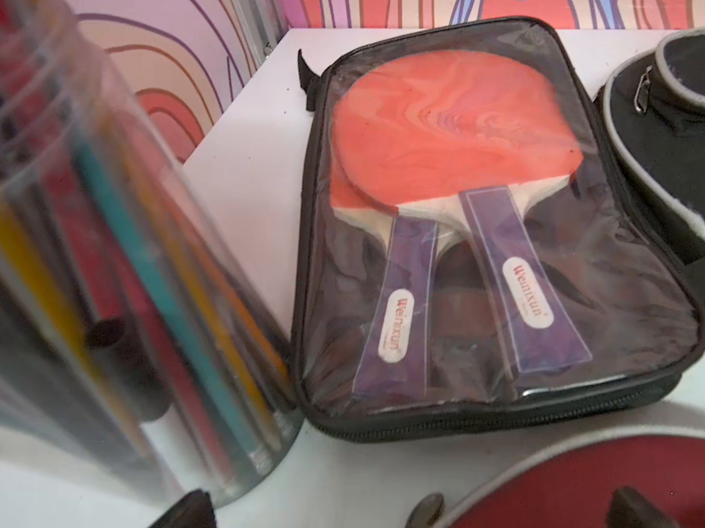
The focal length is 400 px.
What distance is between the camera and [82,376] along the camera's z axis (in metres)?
0.100

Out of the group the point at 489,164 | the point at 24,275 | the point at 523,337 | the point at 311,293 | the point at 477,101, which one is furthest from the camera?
the point at 477,101

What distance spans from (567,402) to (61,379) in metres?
0.148

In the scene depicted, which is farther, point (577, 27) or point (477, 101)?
point (577, 27)

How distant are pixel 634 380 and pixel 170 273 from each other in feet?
0.502

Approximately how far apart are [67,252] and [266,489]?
0.120 meters

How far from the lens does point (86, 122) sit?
87 millimetres

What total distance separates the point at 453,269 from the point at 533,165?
0.268 feet

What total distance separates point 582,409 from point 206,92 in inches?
16.08

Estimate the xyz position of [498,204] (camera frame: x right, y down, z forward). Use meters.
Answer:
(0.076, -0.029, 0.203)

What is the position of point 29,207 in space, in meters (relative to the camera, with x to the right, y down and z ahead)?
(-0.056, -0.009, 0.081)

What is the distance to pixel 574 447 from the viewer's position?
126 millimetres

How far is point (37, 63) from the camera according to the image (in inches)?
3.06

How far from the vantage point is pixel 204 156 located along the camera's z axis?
0.323 m

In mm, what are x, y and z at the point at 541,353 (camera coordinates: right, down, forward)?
(74, 33, 147)

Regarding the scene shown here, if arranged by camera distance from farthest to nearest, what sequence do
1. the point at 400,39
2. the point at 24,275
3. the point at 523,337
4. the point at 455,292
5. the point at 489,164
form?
1. the point at 400,39
2. the point at 489,164
3. the point at 455,292
4. the point at 523,337
5. the point at 24,275

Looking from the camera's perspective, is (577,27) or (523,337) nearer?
(523,337)

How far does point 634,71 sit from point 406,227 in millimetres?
182

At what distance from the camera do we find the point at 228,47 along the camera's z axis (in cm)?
43.6

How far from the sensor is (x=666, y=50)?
0.737ft

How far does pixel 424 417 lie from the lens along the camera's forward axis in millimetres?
144

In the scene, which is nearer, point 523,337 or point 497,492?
point 497,492

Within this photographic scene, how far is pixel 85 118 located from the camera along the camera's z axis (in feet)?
0.287
